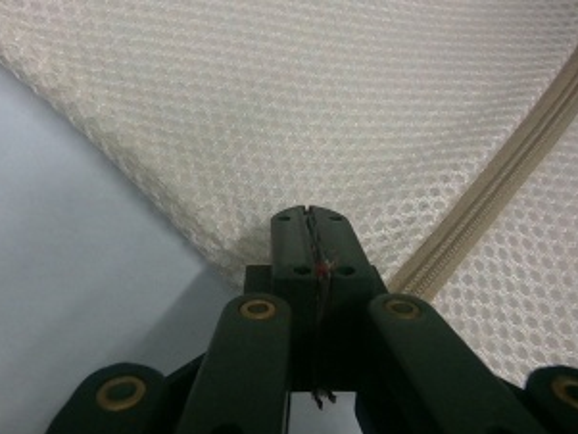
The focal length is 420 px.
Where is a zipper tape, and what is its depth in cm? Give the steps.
Position in the image: (511, 152)
Edge pixels: (505, 143), (536, 166)
Size in pixels = sqrt((536 - 505)^2 + (166 - 143)^2) = 39 px
True size ≈ 1.2 cm
Depth = focal length * true size / size in pixels = 420 * 1.2 / 39 = 12.9 cm
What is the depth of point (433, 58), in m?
0.140
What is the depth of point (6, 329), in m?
0.093
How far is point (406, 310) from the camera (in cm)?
6.9
